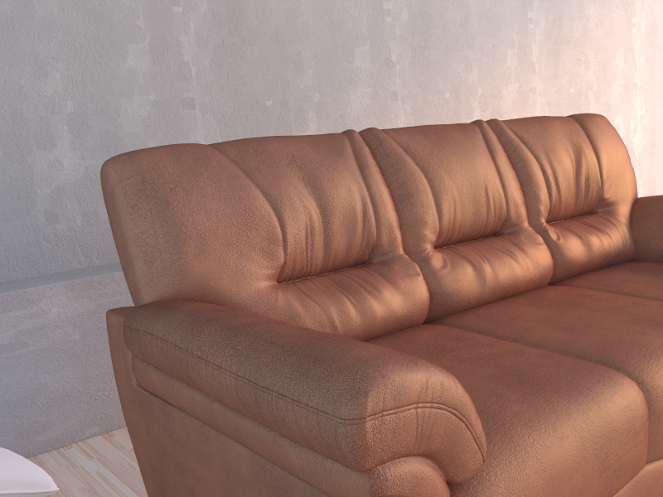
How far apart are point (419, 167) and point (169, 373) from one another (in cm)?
99

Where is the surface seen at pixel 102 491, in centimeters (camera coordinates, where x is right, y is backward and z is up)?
(-64, -207, -68)

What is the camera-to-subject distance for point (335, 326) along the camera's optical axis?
174 centimetres

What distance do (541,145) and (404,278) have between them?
2.85ft

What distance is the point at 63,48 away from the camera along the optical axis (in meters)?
2.40

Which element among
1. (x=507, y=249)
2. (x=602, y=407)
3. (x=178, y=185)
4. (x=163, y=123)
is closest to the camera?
(x=602, y=407)

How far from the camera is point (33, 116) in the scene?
2362mm

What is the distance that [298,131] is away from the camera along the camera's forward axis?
9.96 feet

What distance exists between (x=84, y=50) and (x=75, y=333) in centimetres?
94

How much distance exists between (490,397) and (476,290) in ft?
2.12

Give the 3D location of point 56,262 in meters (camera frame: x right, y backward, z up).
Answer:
(-0.93, -2.46, -0.05)

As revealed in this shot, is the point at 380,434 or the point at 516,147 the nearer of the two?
the point at 380,434

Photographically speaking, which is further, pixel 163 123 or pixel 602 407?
pixel 163 123

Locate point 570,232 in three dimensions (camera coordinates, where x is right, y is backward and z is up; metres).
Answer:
(0.78, -2.43, 0.05)

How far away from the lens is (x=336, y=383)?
3.41 ft

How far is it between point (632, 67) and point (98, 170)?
11.5ft

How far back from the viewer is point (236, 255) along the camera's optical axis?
1.68 meters

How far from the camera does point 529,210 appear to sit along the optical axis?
7.79ft

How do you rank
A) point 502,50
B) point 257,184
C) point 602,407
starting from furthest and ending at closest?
point 502,50 > point 257,184 > point 602,407

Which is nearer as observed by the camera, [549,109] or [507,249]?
[507,249]

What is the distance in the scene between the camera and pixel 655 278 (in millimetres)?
2274

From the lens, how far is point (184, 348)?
53.0 inches

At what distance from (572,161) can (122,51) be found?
5.25 feet
